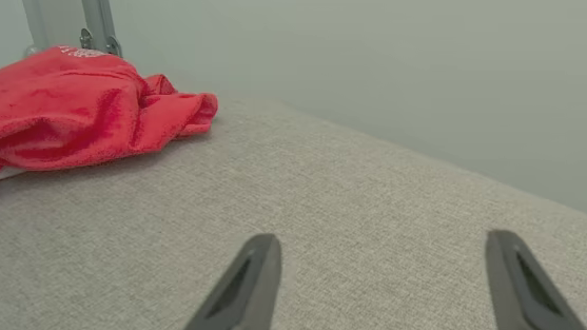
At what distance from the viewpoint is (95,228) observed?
27.9 centimetres

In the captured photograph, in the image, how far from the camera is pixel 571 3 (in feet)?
1.648

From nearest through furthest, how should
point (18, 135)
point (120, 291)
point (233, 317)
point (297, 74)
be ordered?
point (233, 317)
point (120, 291)
point (18, 135)
point (297, 74)

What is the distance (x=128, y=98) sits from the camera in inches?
13.39

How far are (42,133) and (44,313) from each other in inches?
4.70

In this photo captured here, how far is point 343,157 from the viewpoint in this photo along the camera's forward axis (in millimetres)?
354

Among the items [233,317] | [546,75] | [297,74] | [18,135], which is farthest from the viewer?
[297,74]

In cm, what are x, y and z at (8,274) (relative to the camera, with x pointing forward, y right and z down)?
(24.9, -12.8, 5.1)

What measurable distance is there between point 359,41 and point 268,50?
0.160m

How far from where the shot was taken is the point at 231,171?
1.090ft

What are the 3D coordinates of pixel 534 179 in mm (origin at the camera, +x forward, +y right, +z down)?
(590, 288, 17)

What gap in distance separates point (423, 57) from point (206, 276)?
469 millimetres

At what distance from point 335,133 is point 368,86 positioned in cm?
32.1

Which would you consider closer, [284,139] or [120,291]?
[120,291]

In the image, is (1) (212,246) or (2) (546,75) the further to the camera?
(2) (546,75)

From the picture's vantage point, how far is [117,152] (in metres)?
0.322

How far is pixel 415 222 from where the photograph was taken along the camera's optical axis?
0.926 ft

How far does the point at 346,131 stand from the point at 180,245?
0.176 metres

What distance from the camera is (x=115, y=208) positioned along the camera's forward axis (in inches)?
11.63

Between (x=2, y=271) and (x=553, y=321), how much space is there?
0.247m

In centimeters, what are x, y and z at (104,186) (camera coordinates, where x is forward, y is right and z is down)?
(31.5, -10.8, 1.3)

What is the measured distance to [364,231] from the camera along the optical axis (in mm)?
274

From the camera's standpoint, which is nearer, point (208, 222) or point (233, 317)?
point (233, 317)
